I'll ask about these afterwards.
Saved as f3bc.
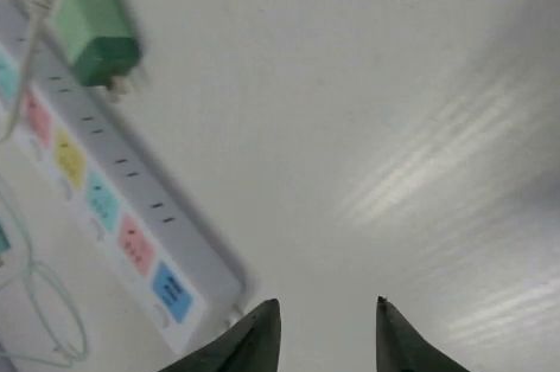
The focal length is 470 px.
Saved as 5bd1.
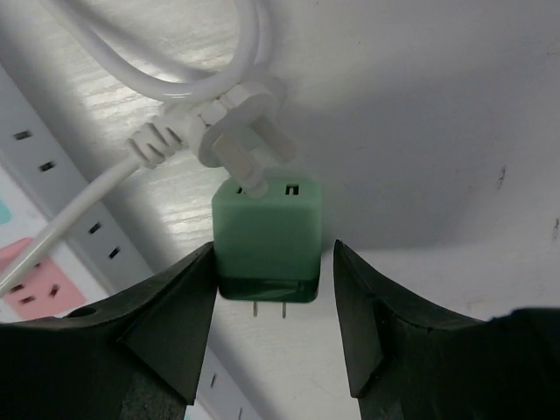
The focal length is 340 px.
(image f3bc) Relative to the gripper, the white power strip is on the left.
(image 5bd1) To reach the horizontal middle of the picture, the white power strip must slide right.
